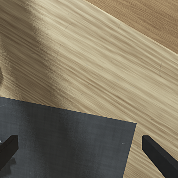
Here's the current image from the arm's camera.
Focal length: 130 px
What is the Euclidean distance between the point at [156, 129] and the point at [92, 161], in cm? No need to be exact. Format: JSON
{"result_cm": 10}
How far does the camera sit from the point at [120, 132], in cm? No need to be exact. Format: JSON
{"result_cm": 19}
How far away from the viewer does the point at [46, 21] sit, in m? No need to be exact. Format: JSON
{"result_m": 0.17}
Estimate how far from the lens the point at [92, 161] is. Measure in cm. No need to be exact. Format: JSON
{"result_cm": 20}
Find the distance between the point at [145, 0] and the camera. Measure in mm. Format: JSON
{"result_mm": 769}
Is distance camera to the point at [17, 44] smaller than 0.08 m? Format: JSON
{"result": false}
